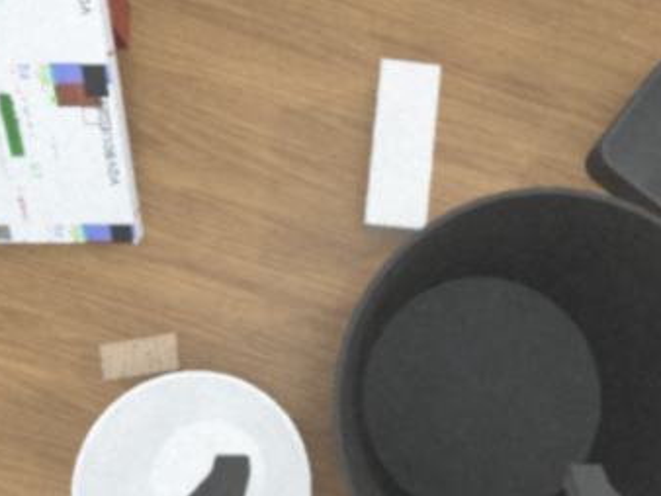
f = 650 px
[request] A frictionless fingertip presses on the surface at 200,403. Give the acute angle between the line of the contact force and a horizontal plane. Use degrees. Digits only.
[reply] 34
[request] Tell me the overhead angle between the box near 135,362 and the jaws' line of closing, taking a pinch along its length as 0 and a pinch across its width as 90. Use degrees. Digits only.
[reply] 11
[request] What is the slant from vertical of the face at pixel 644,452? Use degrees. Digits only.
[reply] 6
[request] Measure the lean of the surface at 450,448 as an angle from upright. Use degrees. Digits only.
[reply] 90
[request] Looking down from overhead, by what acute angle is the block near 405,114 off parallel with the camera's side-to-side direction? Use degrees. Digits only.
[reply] 84
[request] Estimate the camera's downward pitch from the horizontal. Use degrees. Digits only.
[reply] 79
